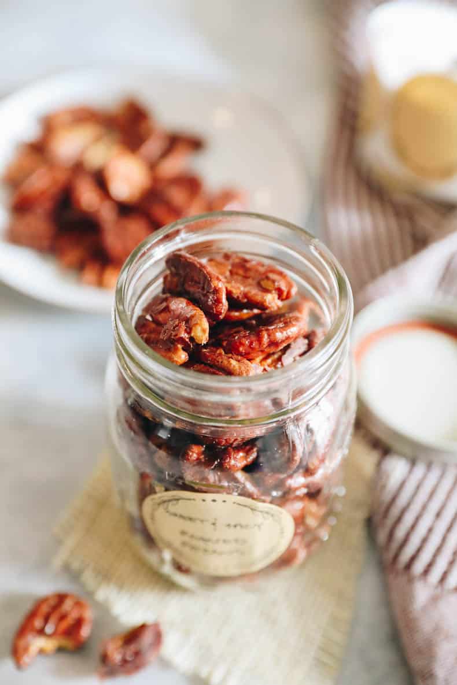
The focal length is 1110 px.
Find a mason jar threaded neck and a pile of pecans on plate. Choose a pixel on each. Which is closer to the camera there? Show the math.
Mason jar threaded neck: at (217, 388), depth ~ 36.3 cm
Pile of pecans on plate: at (104, 188), depth ~ 60.5 cm
Depths: 36.3 < 60.5
Closer to the camera: mason jar threaded neck
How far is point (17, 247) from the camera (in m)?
0.581
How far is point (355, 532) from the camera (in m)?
0.480
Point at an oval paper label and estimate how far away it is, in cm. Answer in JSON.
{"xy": [217, 530], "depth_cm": 41.0}
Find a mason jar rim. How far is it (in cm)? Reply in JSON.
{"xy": [229, 381], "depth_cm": 36.0}
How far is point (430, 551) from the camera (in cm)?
45.8
